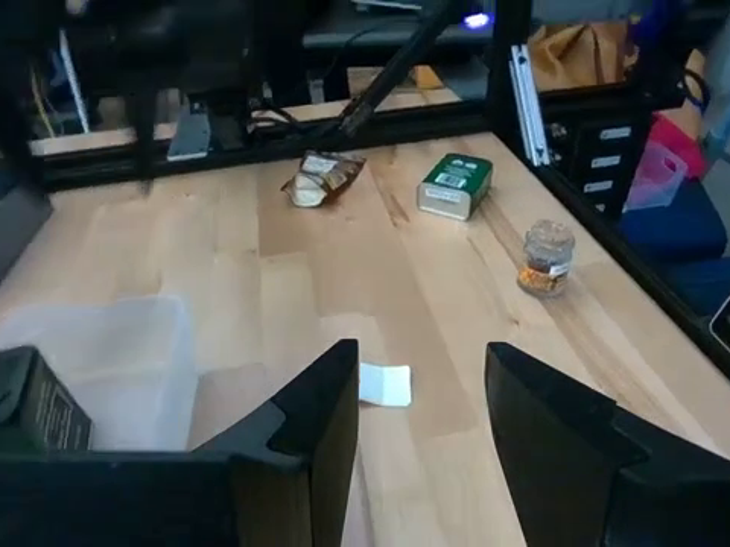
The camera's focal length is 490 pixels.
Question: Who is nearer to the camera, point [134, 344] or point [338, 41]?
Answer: The nearer one is point [134, 344].

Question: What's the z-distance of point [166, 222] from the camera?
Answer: About 0.552 metres.

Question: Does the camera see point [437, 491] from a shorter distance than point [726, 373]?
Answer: Yep.

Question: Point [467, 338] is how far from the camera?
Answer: Maybe 0.396 metres.

